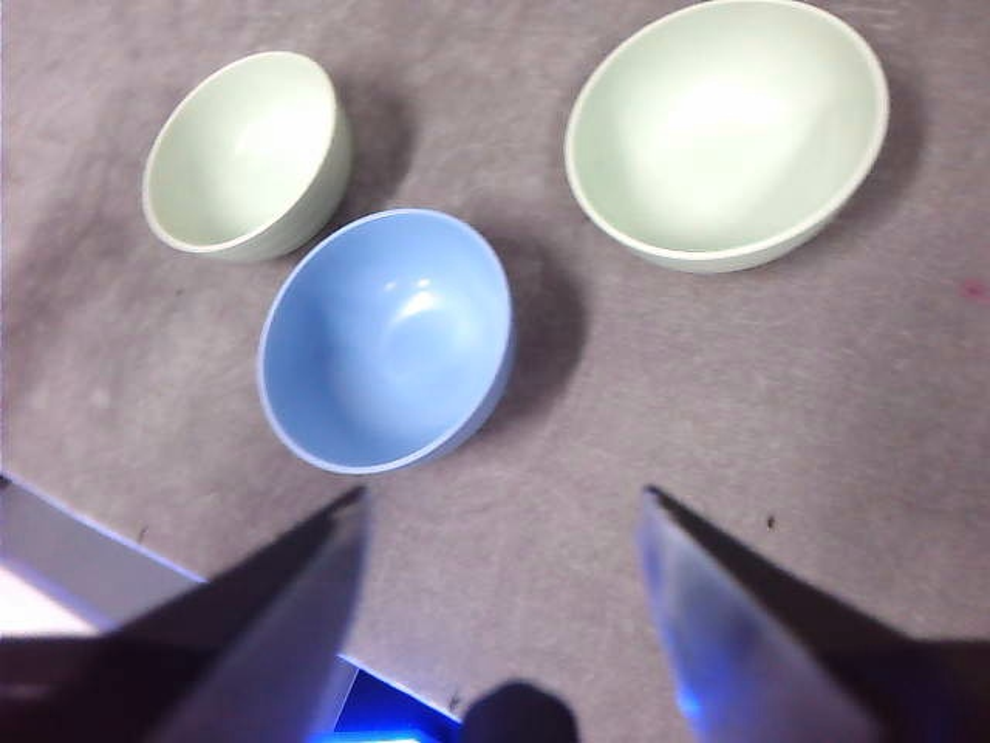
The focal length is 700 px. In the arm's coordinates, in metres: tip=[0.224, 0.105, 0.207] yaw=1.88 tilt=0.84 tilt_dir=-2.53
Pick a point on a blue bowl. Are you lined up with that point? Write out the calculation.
Blue bowl: at (390, 339)
Where the gripper would land, going straight down: (643, 606)
Error right in the image ≈ -0.133 m
Error up in the image ≈ 0.146 m
Image right, in the arm's axes = (cos(yaw), sin(yaw)) = (cos(1.88), sin(1.88)) = (-0.304, 0.953)
Image up, in the arm's axes = (-sin(yaw), cos(yaw)) = (-0.953, -0.304)
Move = error right × image right + error up × image up = -0.133 × (-0.304, 0.953) + 0.146 × (-0.953, -0.304) = (-0.099, -0.171) m
Target = tip + move = (0.224, 0.105) + (-0.099, -0.171) = (0.125, -0.066) m
Length of the move = √((-0.099)² + (-0.171)²) = 0.198 m
Lined up (within 0.02 m)? 0.198 ≥ 0.02, so no
